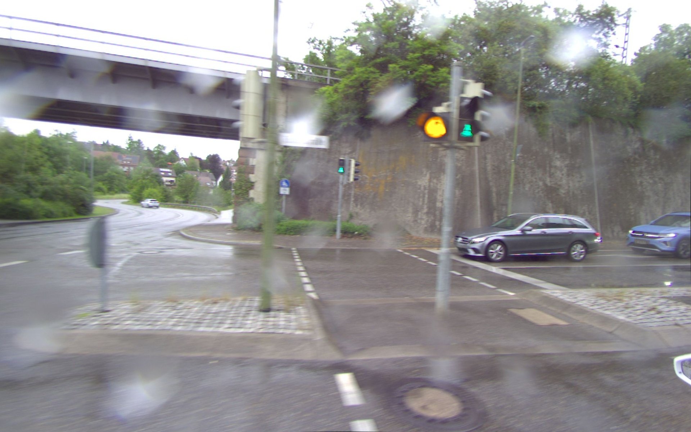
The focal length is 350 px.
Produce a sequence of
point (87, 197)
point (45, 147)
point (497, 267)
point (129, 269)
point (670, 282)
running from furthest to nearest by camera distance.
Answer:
1. point (45, 147)
2. point (87, 197)
3. point (497, 267)
4. point (129, 269)
5. point (670, 282)

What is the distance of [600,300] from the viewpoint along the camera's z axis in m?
5.37

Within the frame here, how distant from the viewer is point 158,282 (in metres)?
6.78

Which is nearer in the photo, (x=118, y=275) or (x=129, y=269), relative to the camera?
(x=118, y=275)

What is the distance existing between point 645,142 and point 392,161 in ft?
41.7

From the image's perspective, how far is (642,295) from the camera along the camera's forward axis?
5786 mm

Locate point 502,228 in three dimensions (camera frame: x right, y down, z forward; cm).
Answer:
(476, 29, 1090)

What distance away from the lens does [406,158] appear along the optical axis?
16203mm

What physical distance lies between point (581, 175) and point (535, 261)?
8513 millimetres

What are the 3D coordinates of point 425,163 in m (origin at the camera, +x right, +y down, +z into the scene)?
(3.45, -2.35, 15.87)

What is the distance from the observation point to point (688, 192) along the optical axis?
17.6 m

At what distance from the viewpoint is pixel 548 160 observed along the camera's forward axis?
16.0 m

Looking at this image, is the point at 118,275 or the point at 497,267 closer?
the point at 118,275

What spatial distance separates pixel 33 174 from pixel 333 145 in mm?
35195

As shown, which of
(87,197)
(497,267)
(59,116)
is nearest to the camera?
(497,267)

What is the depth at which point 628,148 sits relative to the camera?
17146 mm

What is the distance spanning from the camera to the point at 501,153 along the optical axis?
1553 centimetres

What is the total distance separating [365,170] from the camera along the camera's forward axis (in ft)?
54.9

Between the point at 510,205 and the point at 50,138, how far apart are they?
46970 mm

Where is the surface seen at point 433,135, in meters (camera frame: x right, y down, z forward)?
(1.10, -1.03, 4.59)

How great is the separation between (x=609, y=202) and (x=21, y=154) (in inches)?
1758

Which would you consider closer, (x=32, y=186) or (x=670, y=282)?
(x=670, y=282)

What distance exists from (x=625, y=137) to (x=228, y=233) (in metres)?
19.4
